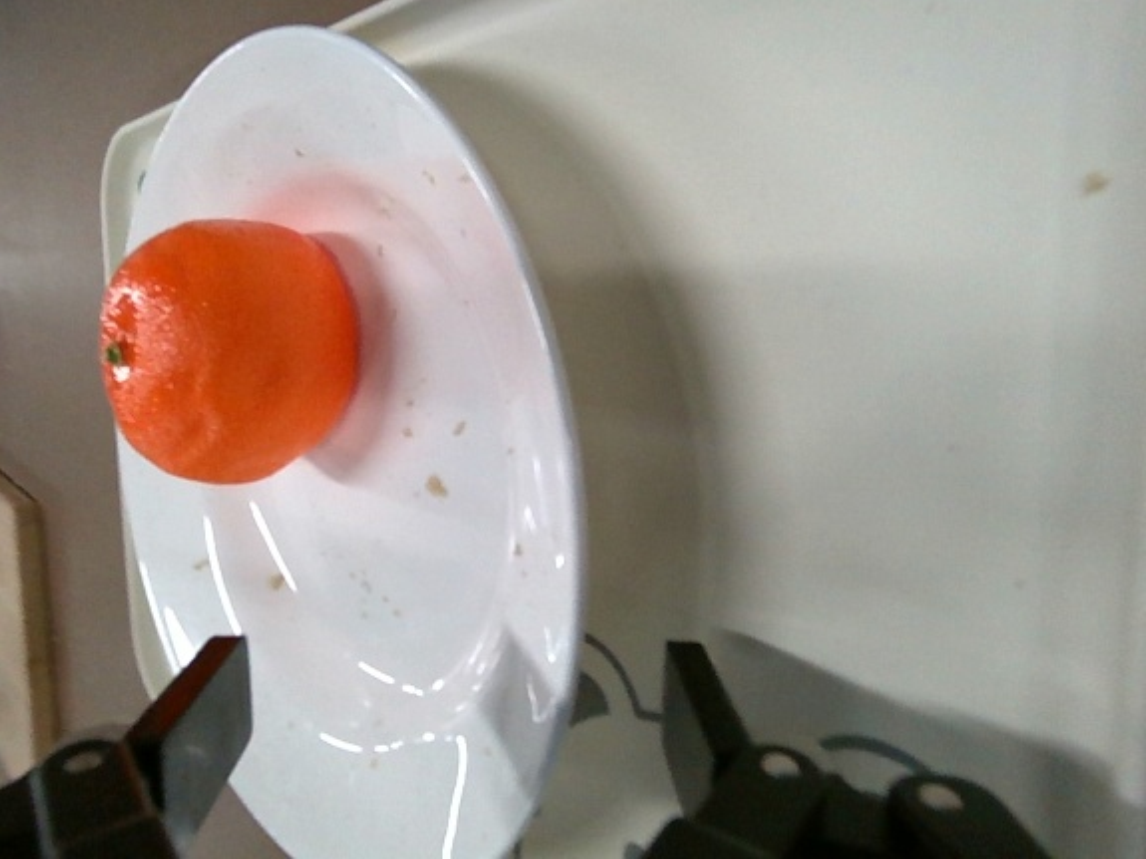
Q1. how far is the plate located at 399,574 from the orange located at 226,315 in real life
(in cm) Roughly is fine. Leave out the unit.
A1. 8

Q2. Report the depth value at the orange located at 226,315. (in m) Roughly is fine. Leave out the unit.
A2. 0.19

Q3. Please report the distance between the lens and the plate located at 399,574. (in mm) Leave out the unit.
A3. 211

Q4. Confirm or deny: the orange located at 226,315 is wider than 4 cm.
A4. Yes.

